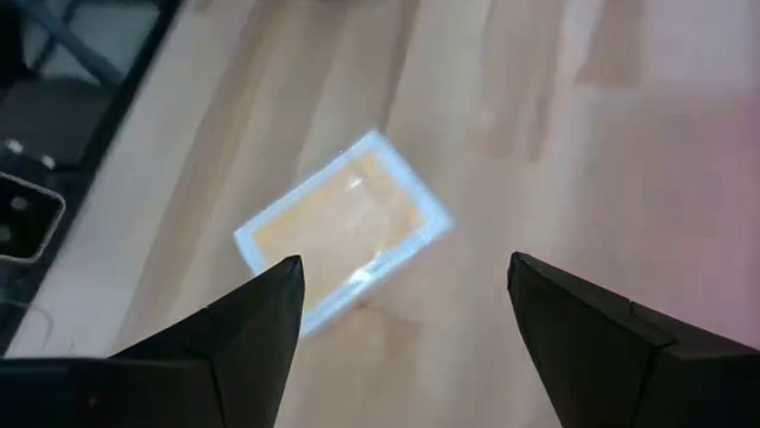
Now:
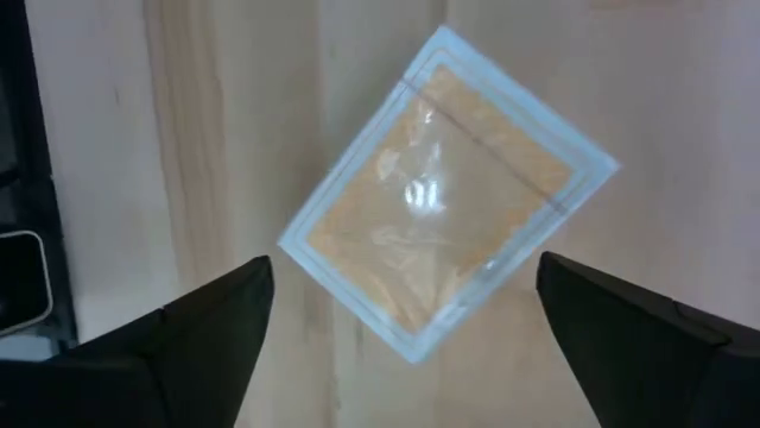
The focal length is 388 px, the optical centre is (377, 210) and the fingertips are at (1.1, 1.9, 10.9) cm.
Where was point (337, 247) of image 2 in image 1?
[272, 243]
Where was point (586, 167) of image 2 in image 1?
[436, 218]
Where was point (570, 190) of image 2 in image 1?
[426, 229]
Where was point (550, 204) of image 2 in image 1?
[413, 236]
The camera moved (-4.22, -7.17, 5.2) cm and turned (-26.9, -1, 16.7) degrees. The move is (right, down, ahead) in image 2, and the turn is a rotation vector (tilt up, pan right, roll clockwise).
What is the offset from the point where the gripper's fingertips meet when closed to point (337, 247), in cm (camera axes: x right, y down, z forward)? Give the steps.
In image 1: (272, 243)
Lens distortion: small
Corrected for the turn = (272, 243) rotated by (26.9, 1, -16.7) degrees = (261, 87)
Parallax in y = 87 − 247 = -160 px
Pixels from centre = 87 − 210 = -123 px
Depth = (focal length × move down − pixels from centre × move ahead) / parallax = (388 × (-7.17) − (-123) × 5.2) / (-160) = (-2781.96 − (-639.6)) / (-160) = -2142.36 / (-160) = 13.4 cm
Right of the camera = (x − centre x) × depth / focal length = (337 − 377) × 13.4 / 388 = -1.4 cm
Down from the camera = (y − centre y) × depth / focal length = (247 − 210) × 13.4 / 388 = 1.3 cm
From the fingertips = (right, down, depth) − fingertips = (-1.4, 1.3, 13.4) − (1.1, 1.9, 10.9) = (-2.5, -0.6, 2.5) cm
Between the fingers? no
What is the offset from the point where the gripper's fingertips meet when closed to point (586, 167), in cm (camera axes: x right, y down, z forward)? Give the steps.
In image 1: (436, 218)
Lens distortion: small
Corrected for the turn = (436, 218) rotated by (26.9, 1, -16.7) degrees = (421, 4)
Parallax in x = 421 − 586 = -165 px
Pixels from centre = 421 − 377 = 44 px
Depth = (focal length × move right − pixels from centre × move ahead) / parallax = (388 × (-4.22) − 44 × 5.2) / (-165) = (-1637.36 − 228.8) / (-165) = -1866.16 / (-165) = 11.3 cm
Right of the camera = (x − centre x) × depth / focal length = (586 − 377) × 11.3 / 388 = 6.1 cm
Down from the camera = (y − centre y) × depth / focal length = (167 − 210) × 11.3 / 388 = -1.3 cm
From the fingertips = (right, down, depth) − fingertips = (6.1, -1.3, 11.3) − (1.1, 1.9, 10.9) = (5.0, -3.2, 0.4) cm
Between the fingers? no
